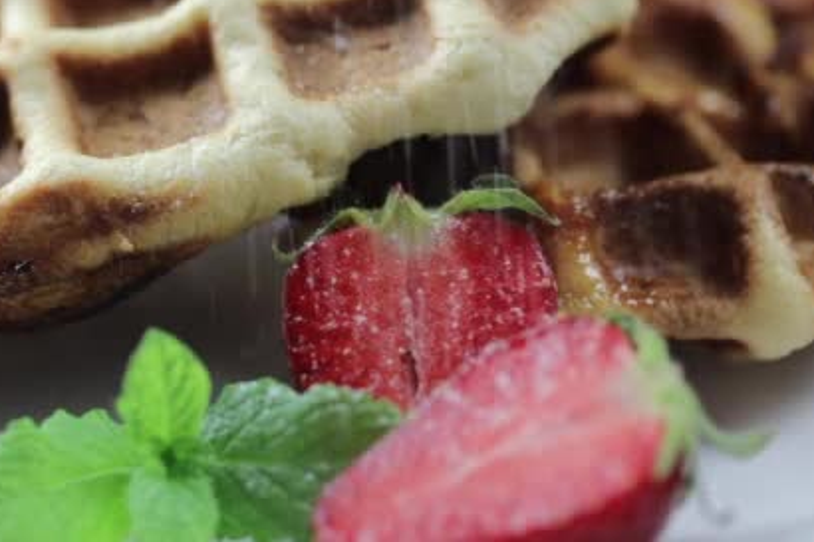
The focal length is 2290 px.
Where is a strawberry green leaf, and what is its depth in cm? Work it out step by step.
Position in the image: (679, 404)
Opposite edges: (618, 314), (733, 455)
Size in the image = √((733 - 618)² + (455 - 314)²) = 182 px
Actual size ≈ 1.7 cm
Distance from the camera = focal length × actual size / size in the image = 2290 × 1.7 / 182 = 21.4 cm
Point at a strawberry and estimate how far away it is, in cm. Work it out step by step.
Position in the image: (413, 292)
Opposite edges: (286, 342), (539, 245)
Size in the image = √((539 - 286)² + (342 - 245)²) = 271 px
Actual size ≈ 3.0 cm
Distance from the camera = focal length × actual size / size in the image = 2290 × 3.0 / 271 = 25.4 cm
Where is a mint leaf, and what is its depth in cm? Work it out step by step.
Position in the image: (165, 392)
Opposite edges: (159, 330), (167, 447)
Size in the image = √((167 - 159)² + (447 - 330)²) = 117 px
Actual size ≈ 1.2 cm
Distance from the camera = focal length × actual size / size in the image = 2290 × 1.2 / 117 = 23.5 cm
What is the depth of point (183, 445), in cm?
24.2
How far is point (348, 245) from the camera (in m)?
0.259
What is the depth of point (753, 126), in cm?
30.8
